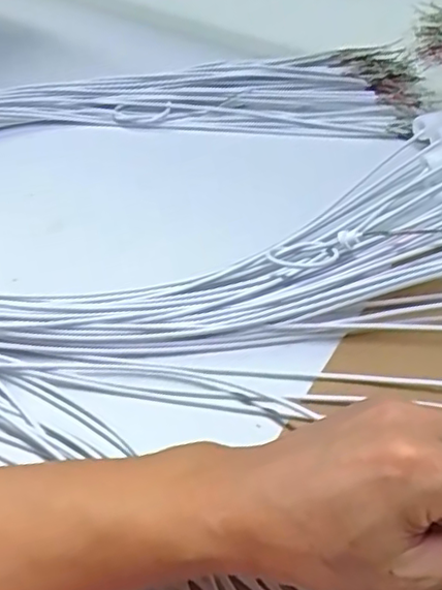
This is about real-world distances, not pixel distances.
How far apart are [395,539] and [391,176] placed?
354mm

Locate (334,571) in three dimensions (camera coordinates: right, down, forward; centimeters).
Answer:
(4.3, 10.5, 24.4)

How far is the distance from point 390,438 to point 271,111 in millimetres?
470

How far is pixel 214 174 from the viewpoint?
67.5cm

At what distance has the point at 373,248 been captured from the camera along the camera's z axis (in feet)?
1.477

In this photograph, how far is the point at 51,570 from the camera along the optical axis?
0.272 m

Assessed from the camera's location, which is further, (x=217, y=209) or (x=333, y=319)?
(x=217, y=209)

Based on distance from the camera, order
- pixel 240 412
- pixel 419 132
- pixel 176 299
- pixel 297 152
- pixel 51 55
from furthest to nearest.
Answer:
pixel 51 55 > pixel 297 152 > pixel 419 132 > pixel 176 299 > pixel 240 412

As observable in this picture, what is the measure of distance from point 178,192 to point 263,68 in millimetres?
153

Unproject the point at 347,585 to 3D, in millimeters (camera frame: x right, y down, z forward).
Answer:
(48, 110, 245)

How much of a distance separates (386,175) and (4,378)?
33.2cm

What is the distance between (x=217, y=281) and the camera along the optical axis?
46.6 centimetres

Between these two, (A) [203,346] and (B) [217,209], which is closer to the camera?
(A) [203,346]

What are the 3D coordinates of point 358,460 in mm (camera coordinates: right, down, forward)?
(52, 62, 243)

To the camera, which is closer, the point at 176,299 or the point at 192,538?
the point at 192,538

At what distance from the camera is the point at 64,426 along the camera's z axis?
40.3cm

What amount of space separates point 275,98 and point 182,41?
0.752ft

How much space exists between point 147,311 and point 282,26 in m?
0.645

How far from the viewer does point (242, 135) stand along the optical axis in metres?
0.646

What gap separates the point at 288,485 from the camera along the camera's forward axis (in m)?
0.255

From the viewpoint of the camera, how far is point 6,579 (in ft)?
0.899

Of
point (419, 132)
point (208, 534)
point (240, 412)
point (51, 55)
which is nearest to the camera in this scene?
point (208, 534)

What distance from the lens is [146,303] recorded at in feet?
1.491
